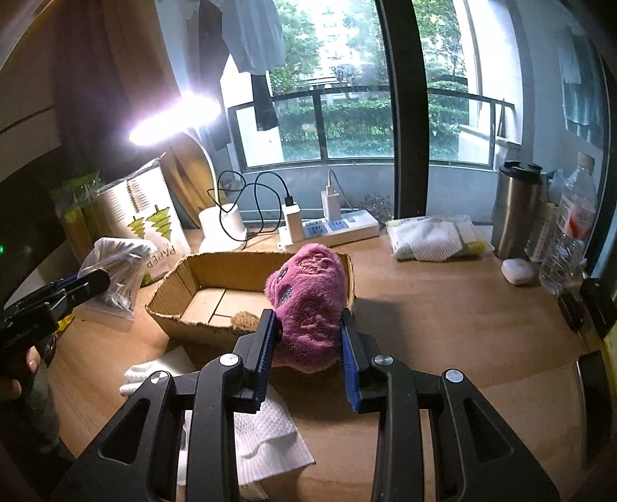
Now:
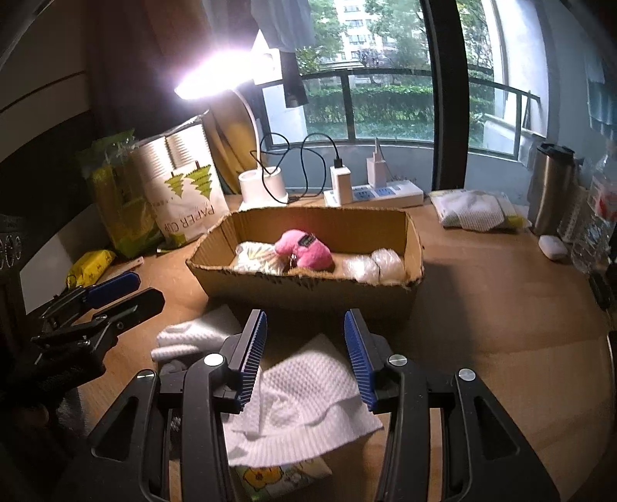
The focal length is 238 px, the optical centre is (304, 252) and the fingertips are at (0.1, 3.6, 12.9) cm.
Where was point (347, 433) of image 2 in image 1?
[276, 467]
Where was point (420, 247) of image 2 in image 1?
[352, 293]
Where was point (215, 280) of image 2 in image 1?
[170, 325]
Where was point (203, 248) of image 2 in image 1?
[161, 293]
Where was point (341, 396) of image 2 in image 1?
[271, 435]
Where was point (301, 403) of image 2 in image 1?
[241, 437]
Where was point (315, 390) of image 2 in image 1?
[250, 428]
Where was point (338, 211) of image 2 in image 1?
[281, 256]
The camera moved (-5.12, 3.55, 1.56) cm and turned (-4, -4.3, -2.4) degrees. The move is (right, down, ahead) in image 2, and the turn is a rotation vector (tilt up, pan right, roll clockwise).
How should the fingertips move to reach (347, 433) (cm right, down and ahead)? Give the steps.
Same point in image 1: (276, 467)
Lens distortion: too large to triangulate
Estimated depth ≈ 12.9 cm
Right of the camera ≈ 3.1 cm
Down from the camera ≈ 12.7 cm
Offset = (right, down, depth) − fingertips = (3.1, 12.7, 12.9) − (0.1, 3.6, 12.9) = (3.0, 9.1, 0.0) cm
Between the fingers? no
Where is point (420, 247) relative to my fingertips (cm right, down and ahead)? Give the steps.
Same point in image 1: (352, 293)
Lens distortion: too large to triangulate
Estimated depth ≈ 21.6 cm
Right of the camera ≈ 11.6 cm
Down from the camera ≈ -0.5 cm
Offset = (right, down, depth) − fingertips = (11.6, -0.5, 21.6) − (0.1, 3.6, 12.9) = (11.5, -4.1, 8.7) cm
Between the fingers? no
